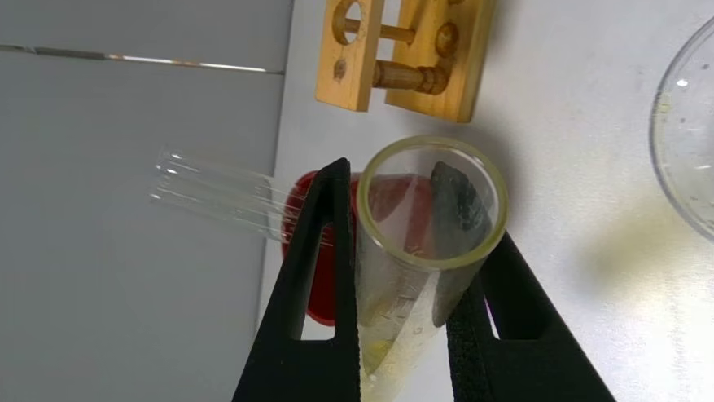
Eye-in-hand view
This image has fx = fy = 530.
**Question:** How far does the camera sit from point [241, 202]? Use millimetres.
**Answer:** About 498 millimetres

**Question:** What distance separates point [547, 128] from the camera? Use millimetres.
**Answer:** About 271 millimetres

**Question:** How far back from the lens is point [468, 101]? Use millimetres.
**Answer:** About 305 millimetres

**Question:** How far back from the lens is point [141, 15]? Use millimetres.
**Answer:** About 387 millimetres

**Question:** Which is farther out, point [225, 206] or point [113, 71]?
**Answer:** Point [225, 206]

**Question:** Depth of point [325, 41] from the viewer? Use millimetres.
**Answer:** About 269 millimetres

